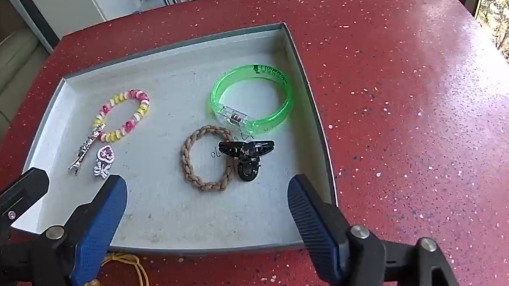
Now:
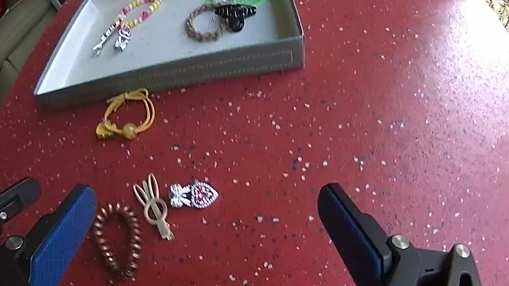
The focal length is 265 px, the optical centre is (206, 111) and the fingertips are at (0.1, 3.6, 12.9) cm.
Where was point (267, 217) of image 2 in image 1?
out of view
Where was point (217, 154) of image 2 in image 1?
out of view
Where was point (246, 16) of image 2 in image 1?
[260, 157]
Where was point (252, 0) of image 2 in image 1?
[268, 128]
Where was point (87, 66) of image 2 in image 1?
[66, 187]
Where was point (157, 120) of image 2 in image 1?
out of view
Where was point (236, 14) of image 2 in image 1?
[248, 157]
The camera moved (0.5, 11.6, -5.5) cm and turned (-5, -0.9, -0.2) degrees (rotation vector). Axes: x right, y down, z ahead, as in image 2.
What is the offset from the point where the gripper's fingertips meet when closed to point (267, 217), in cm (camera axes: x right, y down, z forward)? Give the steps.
In image 1: out of view, so can't triangulate
Depth by eye ≈ 16.0 cm
Right of the camera ≈ 4.0 cm
Down from the camera ≈ 6.9 cm
Offset = (right, down, depth) − fingertips = (4.0, 6.9, 16.0) − (0.1, 3.6, 12.9) = (3.9, 3.3, 3.1) cm
Between the fingers? no
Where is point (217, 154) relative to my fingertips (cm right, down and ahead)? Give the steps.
In image 1: out of view, so can't triangulate
Depth by eye ≈ 19.7 cm
Right of the camera = (x − centre x) × depth ÷ focal length = (217 − 206) × 19.7 ÷ 265 = 0.8 cm
Down from the camera = (y − centre y) × depth ÷ focal length = (154 − 111) × 19.7 ÷ 265 = 3.2 cm
Offset = (right, down, depth) − fingertips = (0.8, 3.2, 19.7) − (0.1, 3.6, 12.9) = (0.7, -0.4, 6.8) cm
Between the fingers? no
